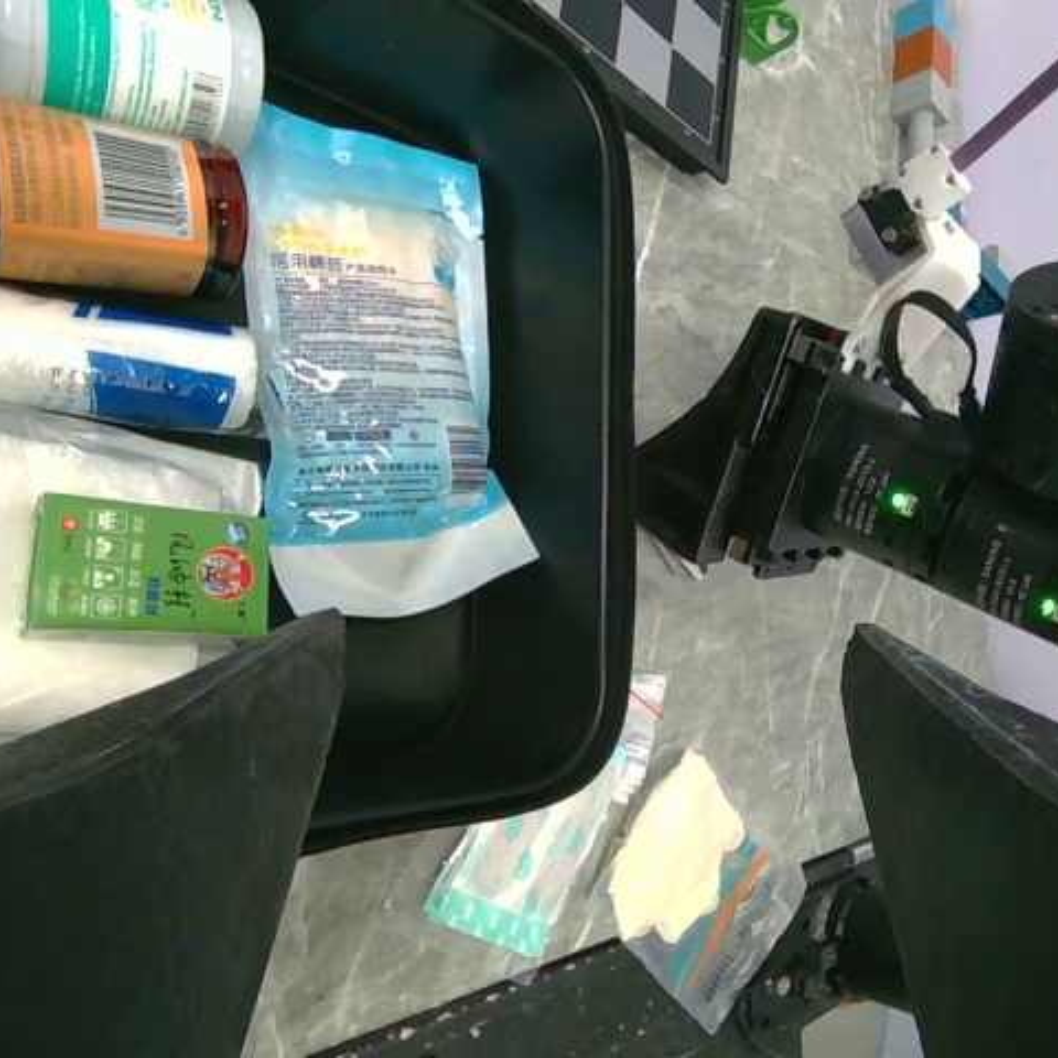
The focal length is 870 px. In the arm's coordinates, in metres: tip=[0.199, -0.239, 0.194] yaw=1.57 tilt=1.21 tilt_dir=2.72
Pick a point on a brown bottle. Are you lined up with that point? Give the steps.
Brown bottle: at (38, 192)
Spot straight below the gripper: (217, 641)
Gap right in the picture ≈ -0.062 m
Gap up in the picture ≈ 0.106 m
Picture right, in the arm's axes = (cos(yaw), sin(yaw)) = (cos(1.57), sin(1.57)) = (0.001, 1.000)
Picture up, in the arm's axes = (-sin(yaw), cos(yaw)) = (-1.000, 0.001)
Move = gap right × picture right + gap up × picture up = -0.062 × (0.001, 1.000) + 0.106 × (-1.000, 0.001) = (-0.106, -0.062) m
Goal = tip + move = (0.199, -0.239) + (-0.106, -0.062) = (0.093, -0.301) m
Distance to move = √((-0.106)² + (-0.062)²) = 0.123 m
Lined up (within 0.02 m)? 0.123 ≥ 0.02, so no
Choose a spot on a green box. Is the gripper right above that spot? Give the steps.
Green box: at (115, 567)
Spot straight below the gripper: (217, 641)
Gap right in the picture ≈ -0.034 m
Gap up in the picture ≈ 0.018 m
Picture right, in the arm's axes = (cos(yaw), sin(yaw)) = (cos(1.57), sin(1.57)) = (0.001, 1.000)
Picture up, in the arm's axes = (-sin(yaw), cos(yaw)) = (-1.000, 0.001)
Move = gap right × picture right + gap up × picture up = -0.034 × (0.001, 1.000) + 0.018 × (-1.000, 0.001) = (-0.018, -0.034) m
Goal = tip + move = (0.199, -0.239) + (-0.018, -0.034) = (0.181, -0.273) m
Distance to move = √((-0.018)² + (-0.034)²) = 0.038 m
Lined up (within 0.02 m)? 0.038 ≥ 0.02, so no
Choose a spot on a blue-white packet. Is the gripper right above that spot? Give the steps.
Blue-white packet: at (395, 523)
Spot straight below the gripper: (217, 641)
Gap right in the picture ≈ 0.054 m
Gap up in the picture ≈ 0.041 m
Picture right, in the arm's axes = (cos(yaw), sin(yaw)) = (cos(1.57), sin(1.57)) = (0.001, 1.000)
Picture up, in the arm's axes = (-sin(yaw), cos(yaw)) = (-1.000, 0.001)
Move = gap right × picture right + gap up × picture up = 0.054 × (0.001, 1.000) + 0.041 × (-1.000, 0.001) = (-0.041, 0.054) m
Goal = tip + move = (0.199, -0.239) + (-0.041, 0.054) = (0.158, -0.185) m
Distance to move = √((-0.041)² + 0.054²) = 0.068 m
Lined up (within 0.02 m)? 0.068 ≥ 0.02, so no
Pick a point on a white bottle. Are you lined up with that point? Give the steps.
White bottle: at (175, 67)
Spot straight below the gripper: (217, 641)
Gap right in the picture ≈ -0.035 m
Gap up in the picture ≈ 0.154 m
Picture right, in the arm's axes = (cos(yaw), sin(yaw)) = (cos(1.57), sin(1.57)) = (0.001, 1.000)
Picture up, in the arm's axes = (-sin(yaw), cos(yaw)) = (-1.000, 0.001)
Move = gap right × picture right + gap up × picture up = -0.035 × (0.001, 1.000) + 0.154 × (-1.000, 0.001) = (-0.154, -0.035) m
Goal = tip + move = (0.199, -0.239) + (-0.154, -0.035) = (0.045, -0.274) m
Distance to move = √((-0.154)² + (-0.035)²) = 0.158 m
Lined up (within 0.02 m)? 0.158 ≥ 0.02, so no
